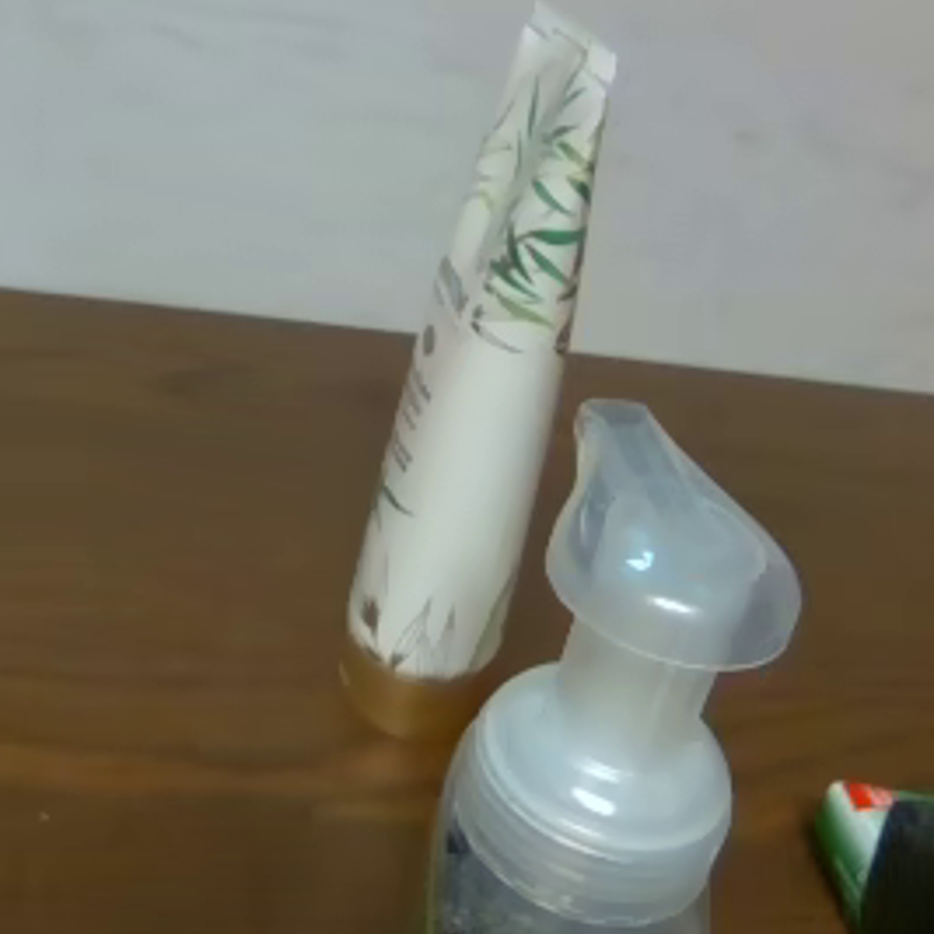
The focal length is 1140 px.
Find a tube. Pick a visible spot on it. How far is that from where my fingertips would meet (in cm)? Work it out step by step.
Where the fingertips would meet: pixel (298, 887), depth ≈ 9.5 cm
Tube: pixel (439, 561), depth ≈ 32.1 cm
Forward = object depth − fingertip depth = 32.1 − 9.5 = 22.6 cm
Right of the fingertips ≈ 3.9 cm
Down from the fingertips ≈ -0.9 cm
Distance = √(forward² + right² + down²) = √(22.6² + 3.9² + (-0.9)²) = 23.0 cm
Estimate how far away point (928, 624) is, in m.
0.450
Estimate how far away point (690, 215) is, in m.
0.600
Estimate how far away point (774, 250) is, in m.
0.613
